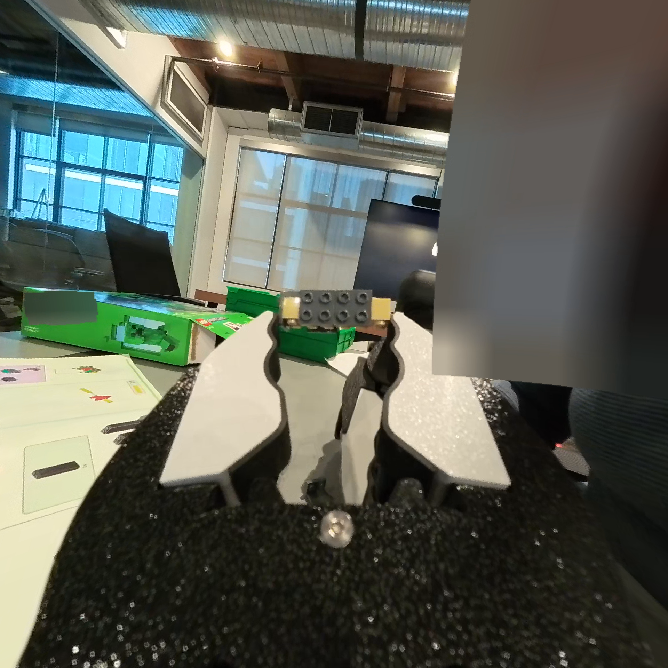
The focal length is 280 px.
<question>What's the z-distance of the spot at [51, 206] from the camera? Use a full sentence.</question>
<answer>The distance from the camera to the spot at [51, 206] is 3.9 metres.</answer>
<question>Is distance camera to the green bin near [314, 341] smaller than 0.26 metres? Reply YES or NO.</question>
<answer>NO.</answer>
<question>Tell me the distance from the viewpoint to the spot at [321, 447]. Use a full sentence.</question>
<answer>The spot at [321, 447] appears at a camera distance of 0.3 metres.</answer>
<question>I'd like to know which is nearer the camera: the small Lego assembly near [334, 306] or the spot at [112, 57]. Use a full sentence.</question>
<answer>Looking at the small Lego assembly near [334, 306] and the spot at [112, 57], what sits nearer the lens is the small Lego assembly near [334, 306].</answer>
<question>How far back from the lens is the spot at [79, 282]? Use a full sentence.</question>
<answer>The spot at [79, 282] sits 3.2 metres from the camera.</answer>
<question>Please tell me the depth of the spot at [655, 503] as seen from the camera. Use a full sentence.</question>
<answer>The spot at [655, 503] sits 0.2 metres from the camera.</answer>
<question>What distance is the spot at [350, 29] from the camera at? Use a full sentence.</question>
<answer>From the viewpoint of this photo, the spot at [350, 29] is 2.0 metres away.</answer>
